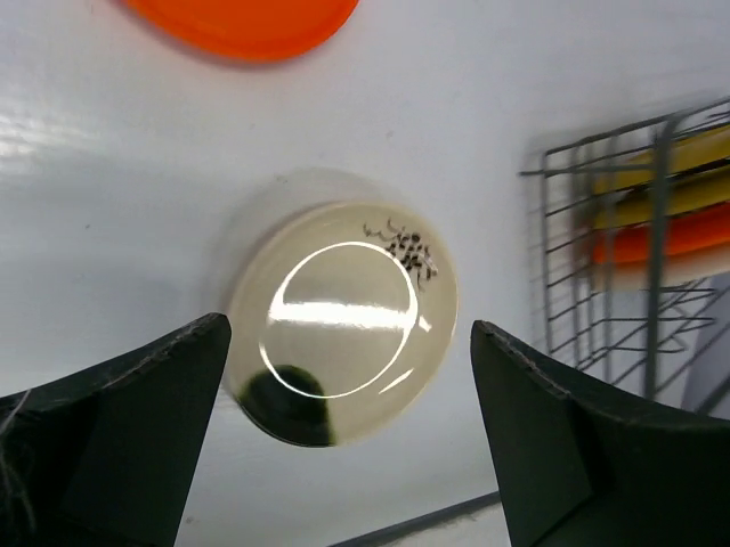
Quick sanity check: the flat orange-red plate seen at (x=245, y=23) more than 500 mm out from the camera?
no
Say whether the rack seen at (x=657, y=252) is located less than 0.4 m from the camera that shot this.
yes
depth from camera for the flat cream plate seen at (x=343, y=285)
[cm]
26.7 cm
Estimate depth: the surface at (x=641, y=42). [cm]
42.0 cm
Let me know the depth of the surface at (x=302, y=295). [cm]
25.3 cm
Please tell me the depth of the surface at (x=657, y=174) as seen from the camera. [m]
0.254 m
